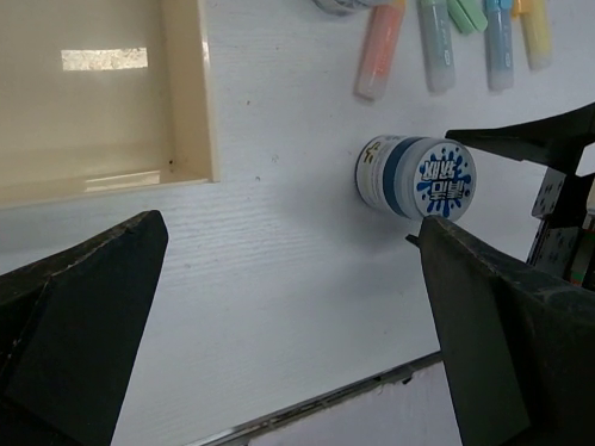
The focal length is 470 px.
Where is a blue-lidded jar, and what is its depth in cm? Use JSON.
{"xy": [413, 178], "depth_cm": 32.5}
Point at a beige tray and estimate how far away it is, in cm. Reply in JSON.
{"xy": [70, 47], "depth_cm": 27.9}
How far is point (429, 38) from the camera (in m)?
0.398
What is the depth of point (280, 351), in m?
0.369
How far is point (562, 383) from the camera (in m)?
0.065
